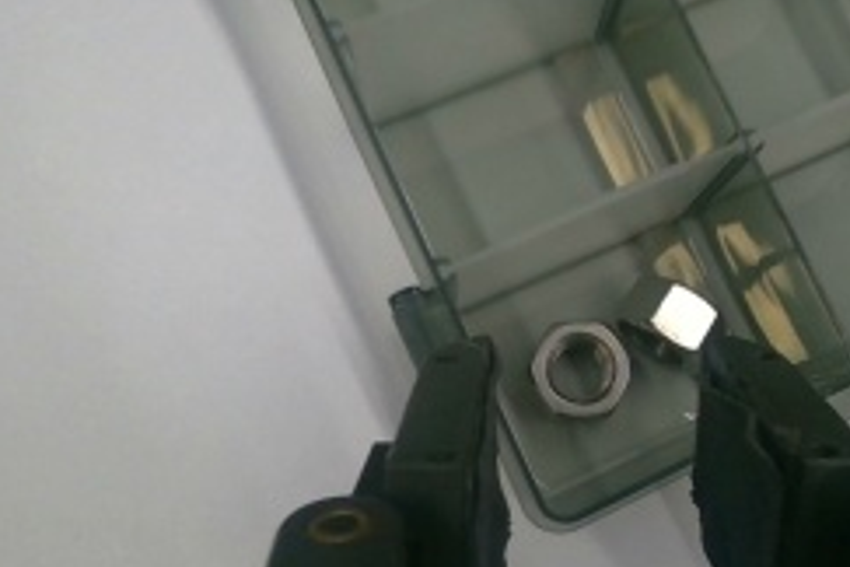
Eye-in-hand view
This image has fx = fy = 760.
1. To move the nut at (x=578, y=365) to the centre of the picture, should it be slid left or right?
left
2. Suppose the nut at (x=578, y=365) gets flicked horizontally so it crosses the whole picture before leaving. Does it go left or right?
left
